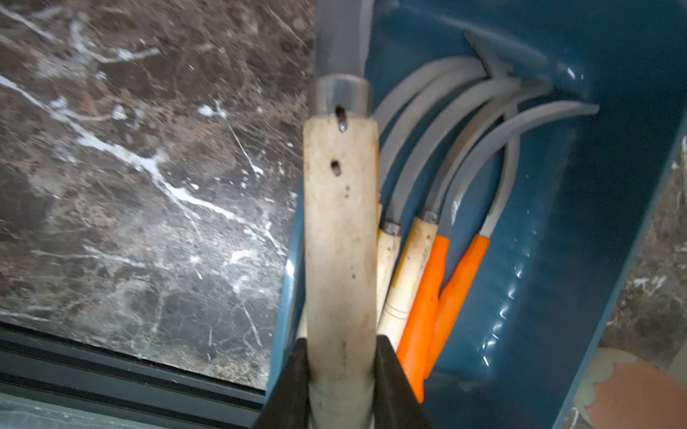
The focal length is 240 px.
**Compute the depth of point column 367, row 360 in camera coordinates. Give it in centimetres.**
It's 7.5 centimetres away.

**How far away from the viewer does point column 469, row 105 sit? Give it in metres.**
I'd say 0.201 metres.

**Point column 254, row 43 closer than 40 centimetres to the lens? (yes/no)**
yes

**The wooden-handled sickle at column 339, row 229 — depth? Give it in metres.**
Somewhere near 0.064 metres.

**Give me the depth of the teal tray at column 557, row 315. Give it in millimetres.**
I'd say 214 millimetres.

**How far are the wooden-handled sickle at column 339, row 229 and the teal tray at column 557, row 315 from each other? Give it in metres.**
0.257 metres or so.

